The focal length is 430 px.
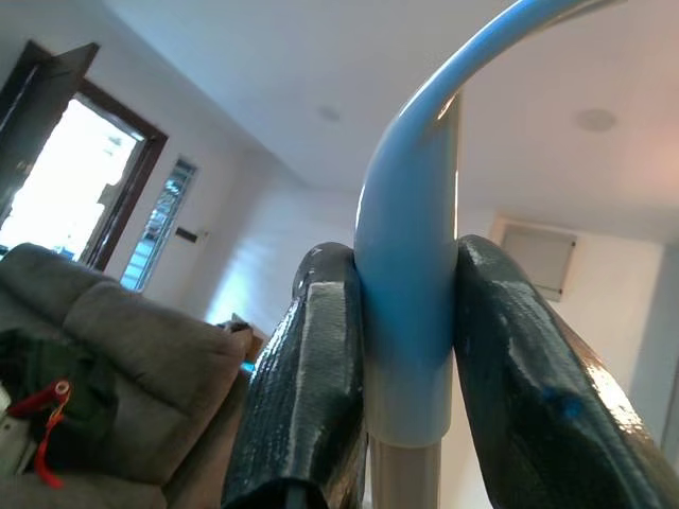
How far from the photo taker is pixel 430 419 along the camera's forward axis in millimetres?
95

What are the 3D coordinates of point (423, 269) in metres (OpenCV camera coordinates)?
(0.016, 0.004, 0.081)

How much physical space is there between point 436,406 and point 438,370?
1.0 centimetres

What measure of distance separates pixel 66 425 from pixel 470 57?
107.7 cm

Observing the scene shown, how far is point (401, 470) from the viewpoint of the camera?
10.2cm

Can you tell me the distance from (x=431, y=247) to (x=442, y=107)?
0.99 inches

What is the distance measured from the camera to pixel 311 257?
89mm

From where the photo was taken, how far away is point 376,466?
0.339 ft

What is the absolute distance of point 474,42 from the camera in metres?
0.07

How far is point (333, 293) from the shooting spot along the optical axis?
7.1 centimetres

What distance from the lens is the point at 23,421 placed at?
853 millimetres

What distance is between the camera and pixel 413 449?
0.10 meters

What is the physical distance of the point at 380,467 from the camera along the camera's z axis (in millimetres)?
102

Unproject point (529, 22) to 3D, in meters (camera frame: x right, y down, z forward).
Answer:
(0.027, -0.032, 0.062)

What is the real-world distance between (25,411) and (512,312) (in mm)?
1048

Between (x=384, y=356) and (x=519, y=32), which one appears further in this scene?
(x=384, y=356)

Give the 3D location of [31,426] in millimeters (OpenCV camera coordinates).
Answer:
(-619, 360, 852)

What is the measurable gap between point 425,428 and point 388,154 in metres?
0.06
